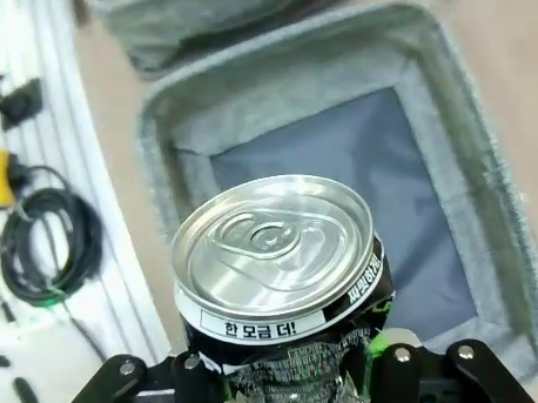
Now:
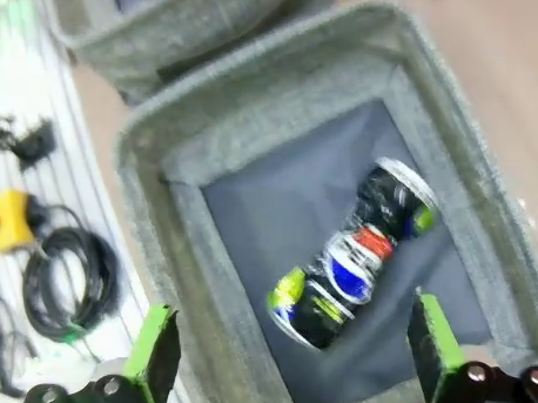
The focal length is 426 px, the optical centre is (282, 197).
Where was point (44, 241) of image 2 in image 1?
[24, 202]
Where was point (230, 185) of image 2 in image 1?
[239, 157]
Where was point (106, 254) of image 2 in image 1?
[90, 217]
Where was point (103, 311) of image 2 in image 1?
[85, 276]
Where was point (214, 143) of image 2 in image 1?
[228, 116]
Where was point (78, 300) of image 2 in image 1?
[59, 263]
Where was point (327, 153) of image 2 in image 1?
[337, 134]
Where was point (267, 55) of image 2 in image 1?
[299, 37]
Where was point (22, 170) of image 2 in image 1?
[5, 129]
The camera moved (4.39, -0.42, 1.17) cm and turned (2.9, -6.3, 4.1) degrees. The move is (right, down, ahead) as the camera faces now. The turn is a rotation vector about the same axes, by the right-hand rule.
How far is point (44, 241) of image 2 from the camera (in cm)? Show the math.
In image 1: (24, 202)
Lens distortion: too large to triangulate
Depth ≈ 51.5 cm
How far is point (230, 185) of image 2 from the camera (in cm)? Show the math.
In image 1: (239, 157)
Lens distortion: small
With the camera's turn undone = (239, 157) rotated by (-2.9, 6.3, -4.1) degrees = (284, 180)
Parallax in x = 284 - 230 = 54 px
Pixels from centre = 284 - 282 = 2 px
Depth = (focal length * move right - pixels from centre * move ahead) / parallax = (426 * 4.39 - 2 * 1.17) / 54 = (1870.14 - 2.34) / 54 = 1867.8 / 54 = 34.6 cm
